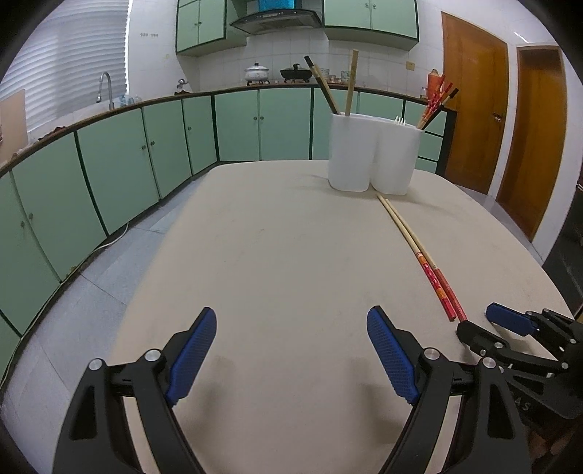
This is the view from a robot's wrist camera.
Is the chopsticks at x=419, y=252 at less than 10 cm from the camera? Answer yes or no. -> no
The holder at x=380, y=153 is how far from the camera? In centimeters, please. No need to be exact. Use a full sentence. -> The distance between the lens and the holder at x=380, y=153 is 30 cm.
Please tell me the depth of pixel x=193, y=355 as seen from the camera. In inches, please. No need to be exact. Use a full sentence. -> The camera is separated from pixel x=193, y=355 by 3 in.
